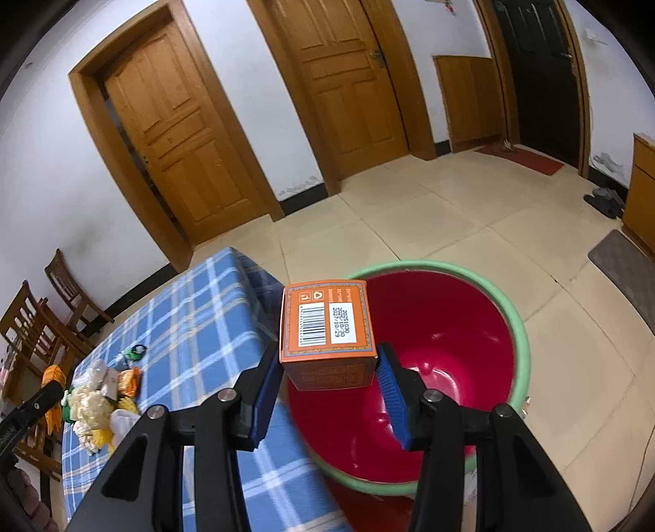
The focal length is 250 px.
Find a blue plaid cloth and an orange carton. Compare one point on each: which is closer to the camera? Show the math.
Blue plaid cloth: at (210, 325), depth ≈ 29.5 cm
Orange carton: at (326, 333), depth ≈ 11.2 cm
Compare the depths: 11.2 < 29.5
Closer: orange carton
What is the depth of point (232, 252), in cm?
42.7
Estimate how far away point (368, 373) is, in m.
0.120
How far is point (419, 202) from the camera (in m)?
1.368
